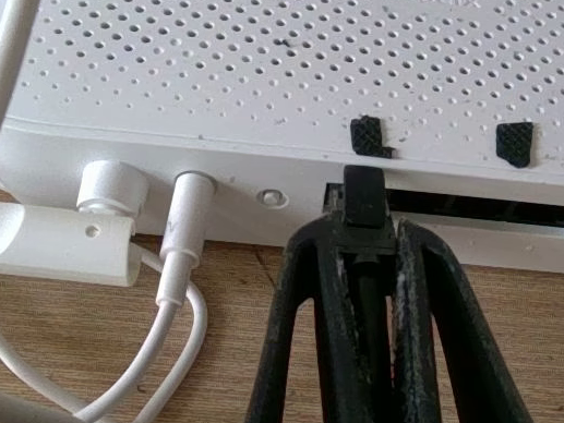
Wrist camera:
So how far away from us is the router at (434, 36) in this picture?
The router at (434, 36) sits about 16.8 cm away.
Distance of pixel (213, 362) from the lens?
Close to 15.8 cm.
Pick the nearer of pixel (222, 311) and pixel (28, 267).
That would be pixel (28, 267).
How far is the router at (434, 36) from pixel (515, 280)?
Around 6.2 cm, point to point.
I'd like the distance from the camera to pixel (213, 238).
I'd say 17.3 cm.
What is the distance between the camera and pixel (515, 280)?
I'd estimate 17.3 cm.
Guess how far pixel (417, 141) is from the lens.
The depth is 15.2 cm.
